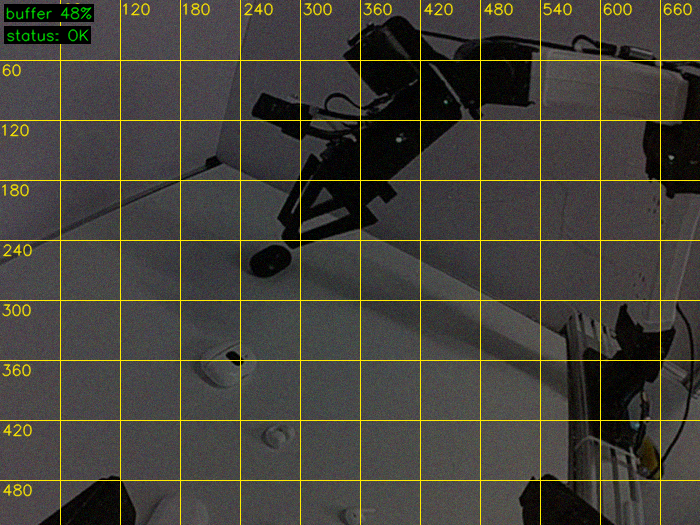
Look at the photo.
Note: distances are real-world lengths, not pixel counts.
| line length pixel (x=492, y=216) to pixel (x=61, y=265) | 64.9cm |
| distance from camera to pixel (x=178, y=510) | 28.5cm |
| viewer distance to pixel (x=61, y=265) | 47.3cm |
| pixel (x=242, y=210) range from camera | 72.2cm |
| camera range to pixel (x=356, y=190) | 37.5cm |
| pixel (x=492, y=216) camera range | 74.6cm |
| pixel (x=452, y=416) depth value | 49.1cm |
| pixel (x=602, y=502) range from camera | 42.5cm |
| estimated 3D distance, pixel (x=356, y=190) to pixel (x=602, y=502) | 44.4cm |
